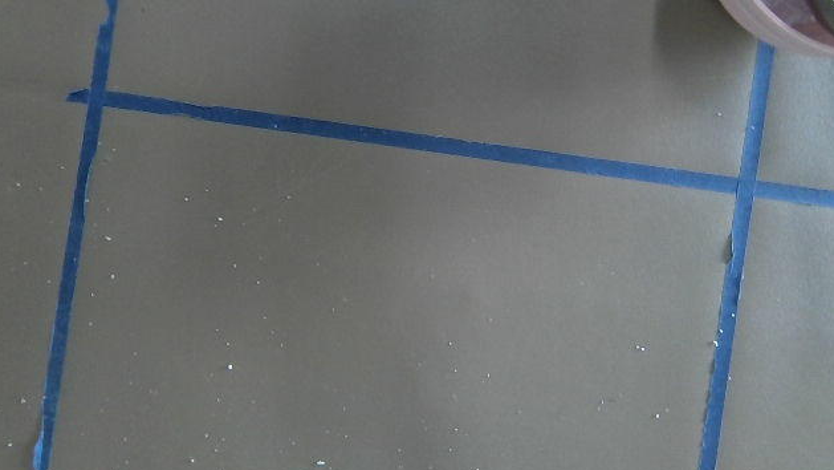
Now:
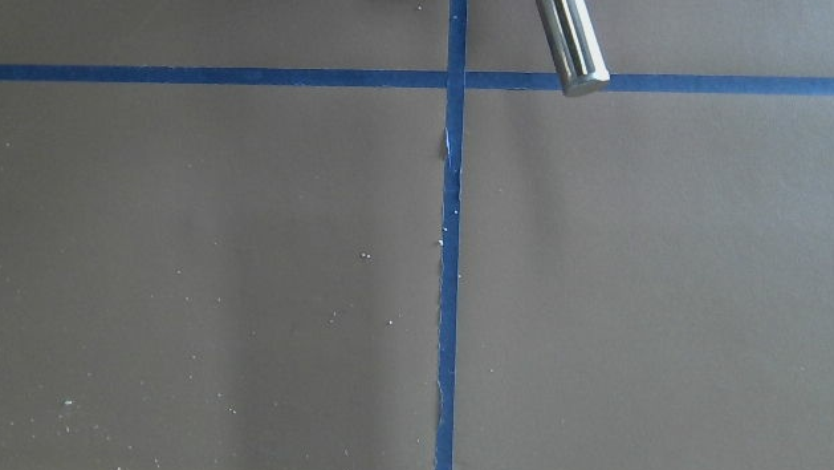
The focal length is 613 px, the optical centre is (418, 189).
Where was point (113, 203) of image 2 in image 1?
[391, 268]
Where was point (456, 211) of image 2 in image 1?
[733, 315]
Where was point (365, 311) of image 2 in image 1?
[633, 402]
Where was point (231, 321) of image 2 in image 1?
[497, 398]
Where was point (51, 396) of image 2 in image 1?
[303, 454]
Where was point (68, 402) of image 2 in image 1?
[320, 463]
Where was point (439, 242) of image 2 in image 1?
[714, 342]
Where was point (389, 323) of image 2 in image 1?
[655, 416]
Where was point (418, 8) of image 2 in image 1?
[717, 114]
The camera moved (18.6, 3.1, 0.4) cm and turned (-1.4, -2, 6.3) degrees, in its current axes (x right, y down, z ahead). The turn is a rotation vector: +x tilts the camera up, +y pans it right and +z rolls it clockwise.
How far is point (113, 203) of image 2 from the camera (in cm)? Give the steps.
In image 1: (391, 268)
Lens distortion: small
With the camera's turn undone = (391, 268) rotated by (1.4, 2, -6.3) degrees = (420, 254)
Disparity in x = 420 - 113 = 307 px
Pixels from centre = 420 - 418 = 2 px
Depth = (focal length × move right - pixels from centre × move ahead) / disparity = (613 × 18.6 - 2 × 0.4) / 307 = (11401.8 - 0.8) / 307 = 11401 / 307 = 37.1 cm
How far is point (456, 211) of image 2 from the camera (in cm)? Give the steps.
In image 1: (733, 315)
Lens distortion: small
With the camera's turn undone = (733, 315) rotated by (1.4, 2, -6.3) degrees = (771, 265)
Disparity in x = 771 - 456 = 315 px
Pixels from centre = 771 - 418 = 353 px
Depth = (focal length × move right - pixels from centre × move ahead) / disparity = (613 × 18.6 - 353 × 0.4) / 315 = (11401.8 - 141.2) / 315 = 11260.6 / 315 = 35.7 cm
